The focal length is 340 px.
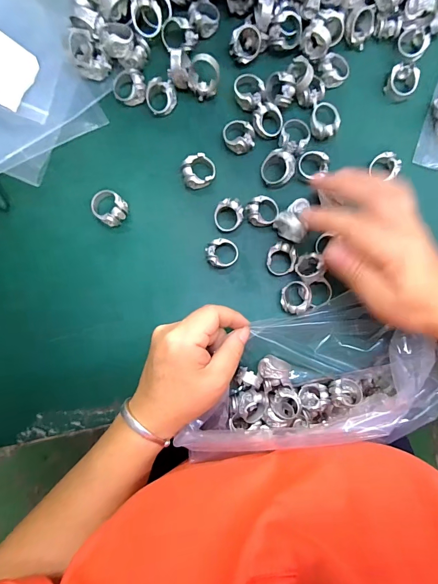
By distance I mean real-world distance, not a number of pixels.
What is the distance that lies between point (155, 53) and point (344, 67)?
17.2 centimetres

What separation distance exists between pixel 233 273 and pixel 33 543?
271 mm

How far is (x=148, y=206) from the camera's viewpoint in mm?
336

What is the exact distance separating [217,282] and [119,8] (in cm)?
24.6

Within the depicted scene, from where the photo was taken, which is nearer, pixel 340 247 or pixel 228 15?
pixel 340 247

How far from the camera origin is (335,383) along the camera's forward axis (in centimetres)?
30.5

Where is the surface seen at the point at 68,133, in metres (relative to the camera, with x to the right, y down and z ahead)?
(-0.132, -0.138, 0.341)

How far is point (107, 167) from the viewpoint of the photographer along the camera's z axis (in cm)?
33.7

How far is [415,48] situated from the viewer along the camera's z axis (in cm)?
33.9

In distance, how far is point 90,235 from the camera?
13.32 inches

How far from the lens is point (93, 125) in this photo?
1.113ft

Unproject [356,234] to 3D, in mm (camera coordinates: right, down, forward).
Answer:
(101, -40, 246)

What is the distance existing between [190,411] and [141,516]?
0.076 m

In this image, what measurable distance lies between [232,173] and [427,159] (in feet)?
0.613

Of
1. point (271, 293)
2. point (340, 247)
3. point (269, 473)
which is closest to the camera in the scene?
point (269, 473)

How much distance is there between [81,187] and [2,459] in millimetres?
1110

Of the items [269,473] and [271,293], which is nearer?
[269,473]

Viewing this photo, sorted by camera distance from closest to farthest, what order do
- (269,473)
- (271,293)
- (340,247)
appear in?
(269,473)
(340,247)
(271,293)

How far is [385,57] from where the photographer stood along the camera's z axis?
1.131ft

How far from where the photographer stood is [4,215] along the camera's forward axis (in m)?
0.335

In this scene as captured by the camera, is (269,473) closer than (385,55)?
Yes

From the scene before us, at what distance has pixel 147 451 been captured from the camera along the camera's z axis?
262 mm

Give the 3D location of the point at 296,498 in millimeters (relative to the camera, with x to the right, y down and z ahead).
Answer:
(50, 131, 199)
